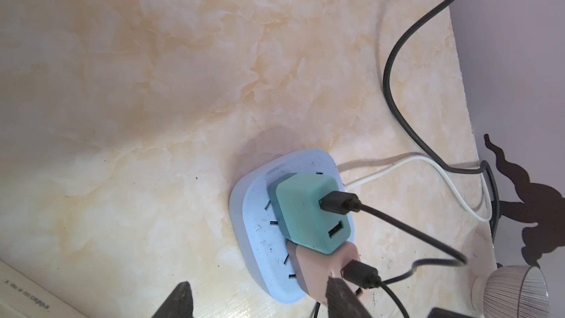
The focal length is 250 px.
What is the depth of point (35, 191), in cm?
14.4
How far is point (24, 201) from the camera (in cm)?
14.1
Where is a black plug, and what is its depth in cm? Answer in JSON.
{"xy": [339, 202], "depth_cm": 13.8}
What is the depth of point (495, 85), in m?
0.416
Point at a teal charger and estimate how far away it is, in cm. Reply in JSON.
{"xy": [317, 228], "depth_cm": 14.7}
